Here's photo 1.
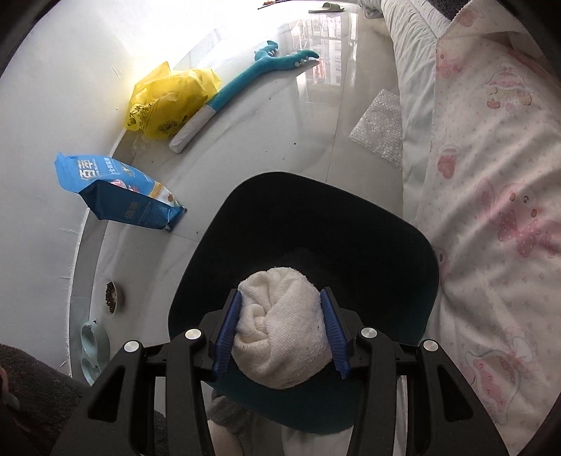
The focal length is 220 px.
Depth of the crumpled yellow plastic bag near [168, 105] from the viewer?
approximately 50.5 centimeters

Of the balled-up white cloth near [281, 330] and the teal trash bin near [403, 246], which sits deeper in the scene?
the teal trash bin

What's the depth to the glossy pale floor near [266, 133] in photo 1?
approximately 55.6 centimeters

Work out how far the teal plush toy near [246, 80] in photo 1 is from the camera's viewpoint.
approximately 60.2 centimeters

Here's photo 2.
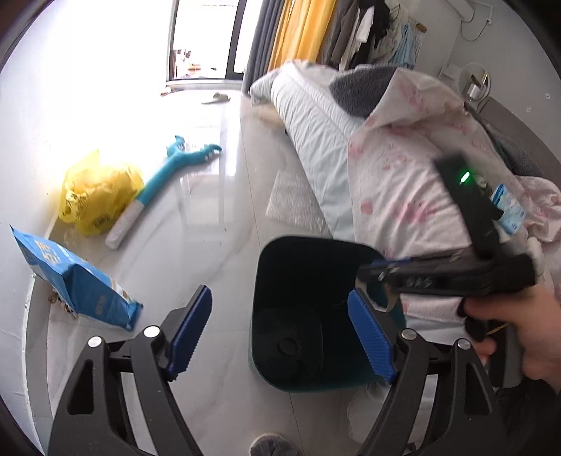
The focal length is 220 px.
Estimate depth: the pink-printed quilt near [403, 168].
approximately 29.9 centimeters

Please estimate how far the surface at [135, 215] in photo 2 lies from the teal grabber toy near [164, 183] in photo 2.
approximately 20.2 centimeters

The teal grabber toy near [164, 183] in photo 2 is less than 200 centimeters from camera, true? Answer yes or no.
yes

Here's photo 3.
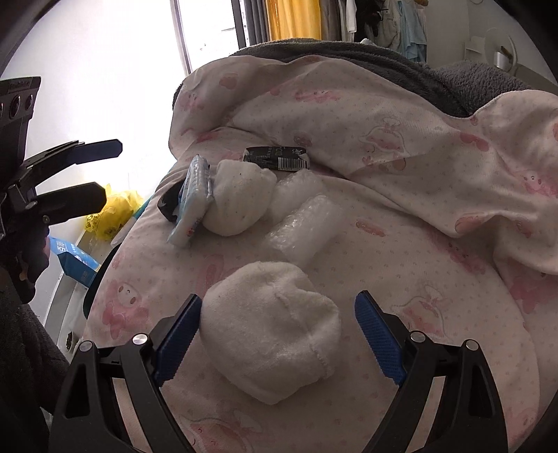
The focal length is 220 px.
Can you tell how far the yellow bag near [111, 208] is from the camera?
approximately 79.2 centimeters

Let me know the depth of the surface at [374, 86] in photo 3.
approximately 21.7 centimeters

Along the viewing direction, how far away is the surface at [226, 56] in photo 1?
approximately 71.4 centimeters

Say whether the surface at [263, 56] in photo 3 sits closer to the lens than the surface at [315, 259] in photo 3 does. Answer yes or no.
no

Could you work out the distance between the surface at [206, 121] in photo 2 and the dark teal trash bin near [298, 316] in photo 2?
approximately 115.9 centimeters

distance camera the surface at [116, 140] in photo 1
approximately 54.4 centimeters

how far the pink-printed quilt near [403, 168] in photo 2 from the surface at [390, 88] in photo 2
approximately 15.4 centimeters

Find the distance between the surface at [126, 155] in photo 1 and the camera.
approximately 59.3 centimeters

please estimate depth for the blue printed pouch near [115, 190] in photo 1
approximately 32.2 centimeters

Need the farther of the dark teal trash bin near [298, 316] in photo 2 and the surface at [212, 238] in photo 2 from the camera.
the surface at [212, 238] in photo 2

